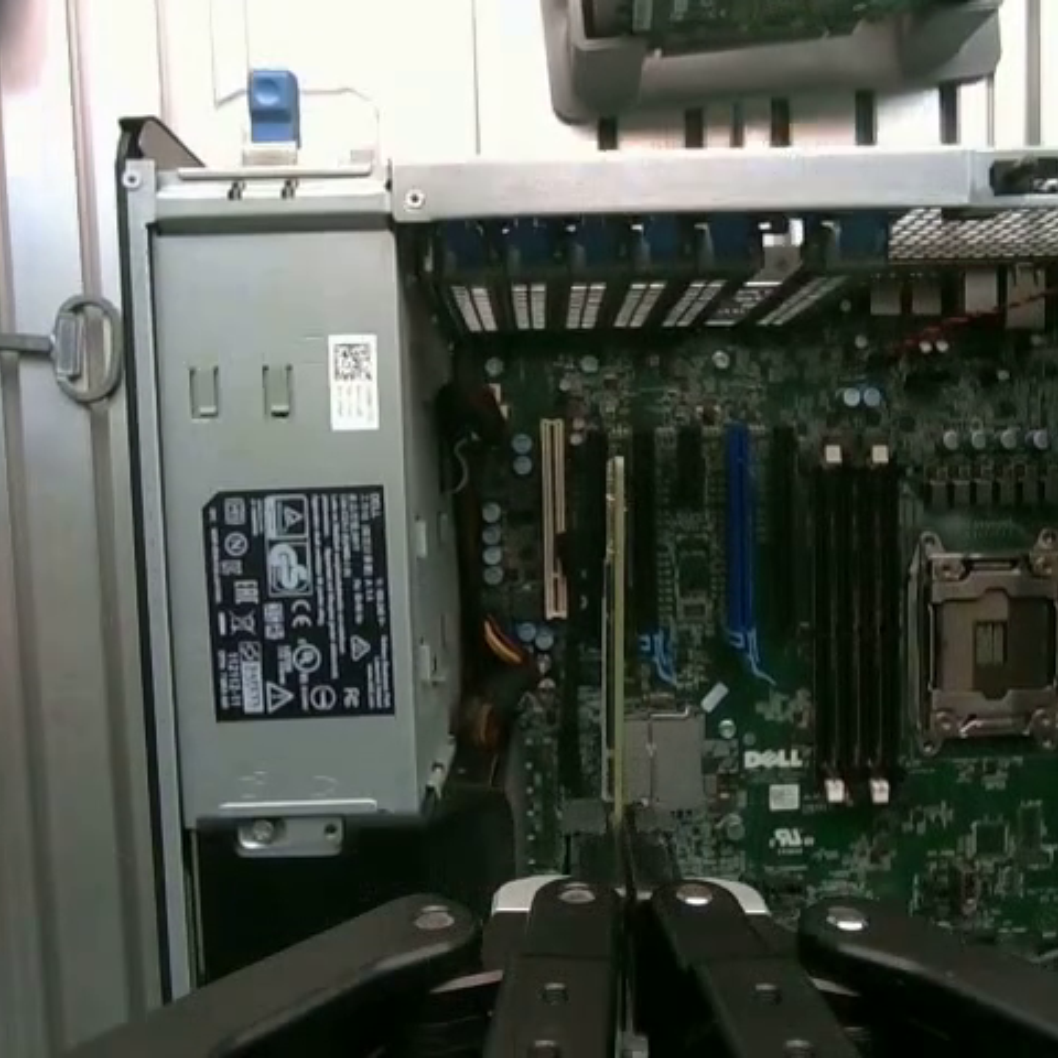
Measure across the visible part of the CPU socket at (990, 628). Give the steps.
Physical size ≈ 8.4 cm
Edges: (989, 555), (992, 738)
Size in pixels = √((992 − 989)² + (738 − 555)²) = 183 px
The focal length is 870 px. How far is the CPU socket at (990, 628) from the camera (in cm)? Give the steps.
Depth = focal length × physical size / size in pixels = 870 × 8.4 / 183 = 39.9 cm
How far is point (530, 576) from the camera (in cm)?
38.8
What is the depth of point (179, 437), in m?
0.24
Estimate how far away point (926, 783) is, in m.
0.40
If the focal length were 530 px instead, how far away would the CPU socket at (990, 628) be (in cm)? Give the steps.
Depth = focal length × physical size / size in pixels = 530 × 8.4 / 183 = 24.3 cm
